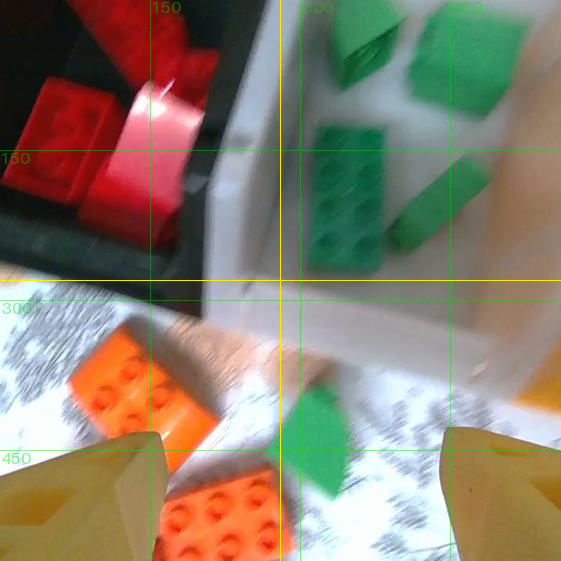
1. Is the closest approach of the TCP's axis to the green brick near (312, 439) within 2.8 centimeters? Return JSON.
{"result": false}
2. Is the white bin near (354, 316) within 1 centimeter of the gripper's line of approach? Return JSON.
{"result": false}
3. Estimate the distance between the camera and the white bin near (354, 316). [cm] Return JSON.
{"result_cm": 16.7}
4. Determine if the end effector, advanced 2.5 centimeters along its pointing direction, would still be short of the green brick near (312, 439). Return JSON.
{"result": true}
